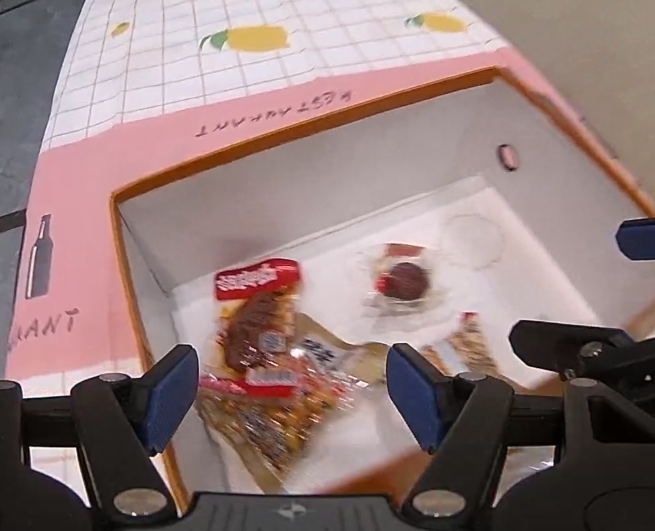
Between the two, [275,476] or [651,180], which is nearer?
[275,476]

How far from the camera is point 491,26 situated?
625 millimetres

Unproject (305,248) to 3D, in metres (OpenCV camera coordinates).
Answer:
(-0.017, -0.014, 0.403)

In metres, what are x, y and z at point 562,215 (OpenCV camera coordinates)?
(0.176, -0.035, 0.351)

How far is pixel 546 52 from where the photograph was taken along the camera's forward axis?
0.578m

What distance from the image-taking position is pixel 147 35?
656 millimetres

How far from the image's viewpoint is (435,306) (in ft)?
1.203

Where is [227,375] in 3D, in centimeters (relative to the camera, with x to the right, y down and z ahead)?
(-6.1, 6.8, 30.5)

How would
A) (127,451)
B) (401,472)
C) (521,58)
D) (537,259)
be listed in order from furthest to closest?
(521,58) > (537,259) > (401,472) > (127,451)

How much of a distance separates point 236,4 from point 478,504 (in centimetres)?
77.3

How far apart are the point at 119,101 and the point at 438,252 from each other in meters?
0.418

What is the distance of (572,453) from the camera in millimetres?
70

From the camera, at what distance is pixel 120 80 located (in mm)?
586

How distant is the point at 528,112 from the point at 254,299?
0.789ft

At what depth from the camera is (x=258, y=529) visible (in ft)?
0.189

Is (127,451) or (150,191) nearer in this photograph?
(127,451)

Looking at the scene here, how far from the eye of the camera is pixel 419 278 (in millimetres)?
347

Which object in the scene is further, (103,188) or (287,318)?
(103,188)

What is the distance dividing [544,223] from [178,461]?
0.313 metres

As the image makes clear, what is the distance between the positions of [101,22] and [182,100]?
0.342 metres

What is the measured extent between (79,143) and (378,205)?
34.7cm

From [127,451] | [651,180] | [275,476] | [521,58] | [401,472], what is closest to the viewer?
[127,451]

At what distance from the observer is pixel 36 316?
1.243 ft
